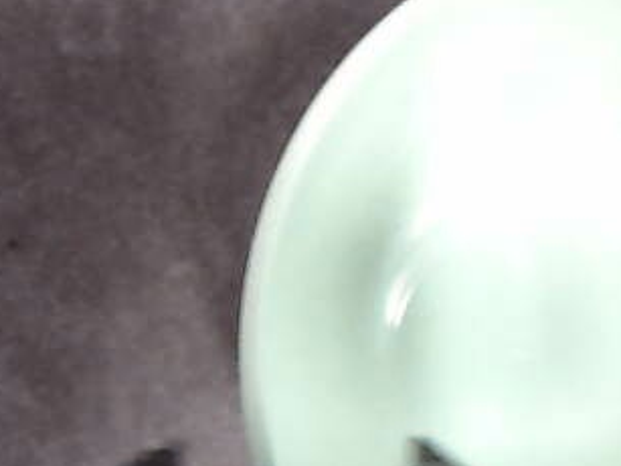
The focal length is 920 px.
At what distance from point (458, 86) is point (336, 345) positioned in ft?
0.176

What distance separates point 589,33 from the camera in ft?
0.565

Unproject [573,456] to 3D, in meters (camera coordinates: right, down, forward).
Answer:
(0.055, 0.047, 0.192)

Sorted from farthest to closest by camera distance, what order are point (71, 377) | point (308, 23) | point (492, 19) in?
point (308, 23), point (71, 377), point (492, 19)

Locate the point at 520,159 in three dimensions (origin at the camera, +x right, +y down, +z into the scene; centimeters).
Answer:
(4.4, -1.5, 19.3)

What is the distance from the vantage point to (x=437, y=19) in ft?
0.498

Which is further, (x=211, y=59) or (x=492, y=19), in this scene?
(x=211, y=59)

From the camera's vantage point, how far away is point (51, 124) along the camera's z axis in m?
0.190

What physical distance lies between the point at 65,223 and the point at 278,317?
0.214ft

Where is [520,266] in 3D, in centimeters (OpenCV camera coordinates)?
(4.5, 0.7, 19.7)

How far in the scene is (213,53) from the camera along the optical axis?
0.200 metres

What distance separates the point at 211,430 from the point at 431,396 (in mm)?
46

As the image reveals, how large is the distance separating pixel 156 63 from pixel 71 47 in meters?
0.018

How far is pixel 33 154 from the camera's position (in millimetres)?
188

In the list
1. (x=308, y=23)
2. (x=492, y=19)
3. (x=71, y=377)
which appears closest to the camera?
(x=492, y=19)

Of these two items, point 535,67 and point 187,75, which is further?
point 187,75

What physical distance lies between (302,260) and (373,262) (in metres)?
0.035

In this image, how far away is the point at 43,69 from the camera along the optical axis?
19.1cm

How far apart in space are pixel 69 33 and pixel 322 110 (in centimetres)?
7.8

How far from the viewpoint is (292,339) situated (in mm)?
152

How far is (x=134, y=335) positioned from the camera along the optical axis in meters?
0.187

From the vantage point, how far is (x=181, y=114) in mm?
196

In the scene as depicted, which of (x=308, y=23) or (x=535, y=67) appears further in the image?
(x=308, y=23)
